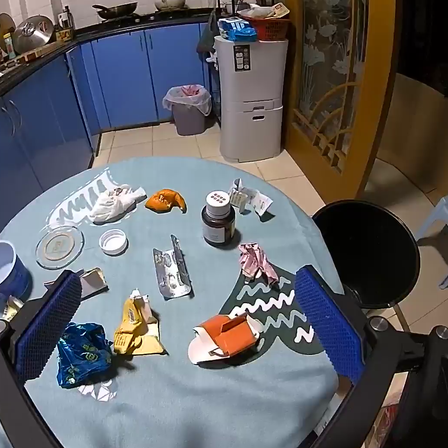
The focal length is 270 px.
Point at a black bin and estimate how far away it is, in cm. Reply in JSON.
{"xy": [374, 251], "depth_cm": 43.3}
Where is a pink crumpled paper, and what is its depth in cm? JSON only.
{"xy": [257, 262], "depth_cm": 32.0}
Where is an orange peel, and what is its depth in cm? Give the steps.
Pixel: (166, 201)
Edge pixels: (146, 201), (184, 200)
Size in the image = sqrt((184 - 146)**2 + (201 - 200)**2) = 38 px
True size ~ 6.1 cm
Distance = focal length * true size / size in the image = 270 * 6.1 / 38 = 43.3 cm
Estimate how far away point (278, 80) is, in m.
1.226
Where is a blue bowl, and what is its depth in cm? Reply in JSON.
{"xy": [0, 268], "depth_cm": 33.5}
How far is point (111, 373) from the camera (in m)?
0.233
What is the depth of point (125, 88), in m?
1.766
